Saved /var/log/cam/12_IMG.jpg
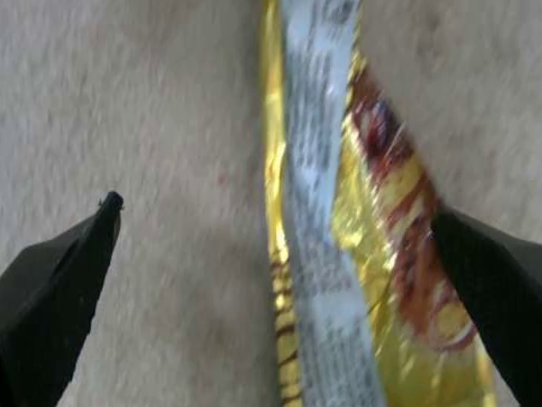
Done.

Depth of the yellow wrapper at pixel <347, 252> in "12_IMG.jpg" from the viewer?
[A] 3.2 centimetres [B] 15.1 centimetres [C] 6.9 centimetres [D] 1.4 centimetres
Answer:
B
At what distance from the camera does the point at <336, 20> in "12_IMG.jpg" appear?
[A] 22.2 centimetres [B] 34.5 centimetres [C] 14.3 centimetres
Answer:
C
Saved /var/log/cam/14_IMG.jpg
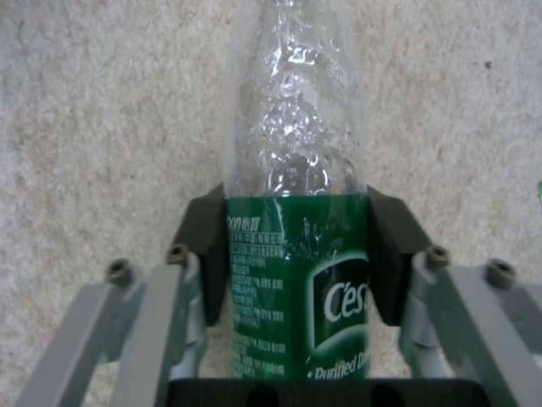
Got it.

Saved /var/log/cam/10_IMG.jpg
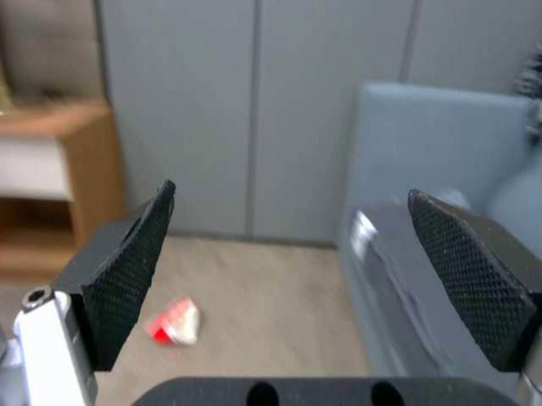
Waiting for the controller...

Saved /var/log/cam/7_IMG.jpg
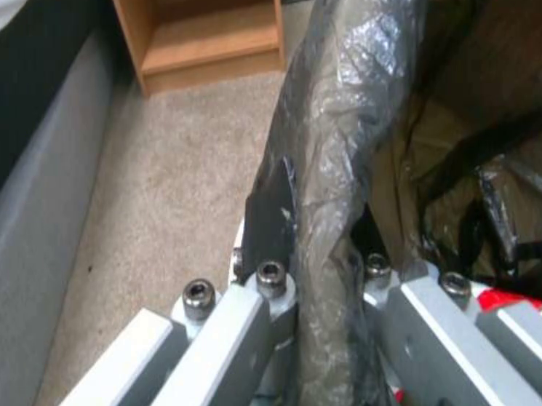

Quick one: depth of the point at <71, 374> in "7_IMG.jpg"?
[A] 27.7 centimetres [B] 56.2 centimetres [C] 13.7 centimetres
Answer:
B
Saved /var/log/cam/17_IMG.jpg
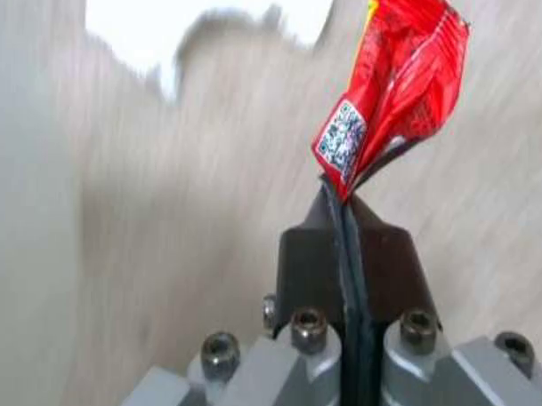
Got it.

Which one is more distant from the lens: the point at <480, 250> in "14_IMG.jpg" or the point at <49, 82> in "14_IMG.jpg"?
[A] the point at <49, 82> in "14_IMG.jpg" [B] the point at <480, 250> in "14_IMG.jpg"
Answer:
B
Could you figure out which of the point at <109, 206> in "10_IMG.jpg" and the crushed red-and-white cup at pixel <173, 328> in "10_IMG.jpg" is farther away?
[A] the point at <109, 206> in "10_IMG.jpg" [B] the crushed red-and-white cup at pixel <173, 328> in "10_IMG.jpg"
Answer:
A
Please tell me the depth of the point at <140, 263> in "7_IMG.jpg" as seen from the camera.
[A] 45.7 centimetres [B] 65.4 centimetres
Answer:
B
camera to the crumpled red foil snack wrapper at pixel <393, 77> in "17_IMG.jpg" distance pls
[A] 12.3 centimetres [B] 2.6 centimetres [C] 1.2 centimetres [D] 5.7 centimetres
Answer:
A
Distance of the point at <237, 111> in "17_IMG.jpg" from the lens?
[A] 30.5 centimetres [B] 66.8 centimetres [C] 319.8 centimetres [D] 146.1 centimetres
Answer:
A
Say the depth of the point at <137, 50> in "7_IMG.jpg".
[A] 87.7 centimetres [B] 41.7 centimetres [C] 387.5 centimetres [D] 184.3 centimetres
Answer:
A
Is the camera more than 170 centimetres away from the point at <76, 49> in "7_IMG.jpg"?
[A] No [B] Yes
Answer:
A
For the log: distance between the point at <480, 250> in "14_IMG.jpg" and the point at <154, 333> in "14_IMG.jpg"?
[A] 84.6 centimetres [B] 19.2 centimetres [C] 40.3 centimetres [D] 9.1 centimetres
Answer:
B
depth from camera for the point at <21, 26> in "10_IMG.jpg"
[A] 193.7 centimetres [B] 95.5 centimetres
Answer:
B
